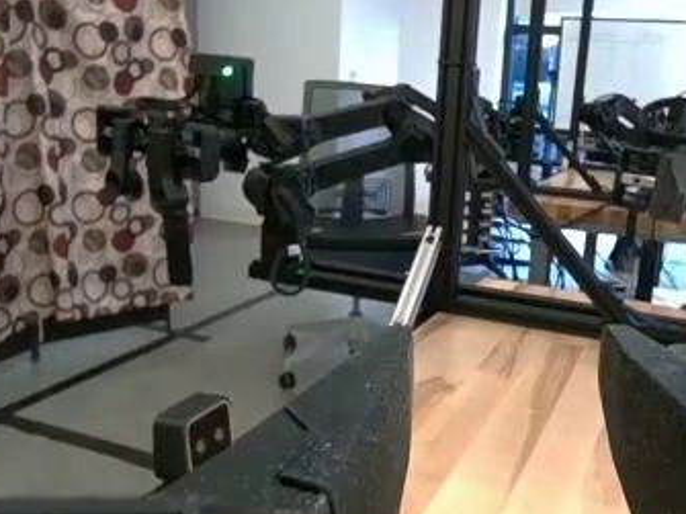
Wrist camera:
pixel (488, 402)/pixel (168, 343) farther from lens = pixel (168, 343)
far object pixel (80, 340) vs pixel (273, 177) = pixel (80, 340)
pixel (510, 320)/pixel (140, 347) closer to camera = pixel (510, 320)
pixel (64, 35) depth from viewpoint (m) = 2.26
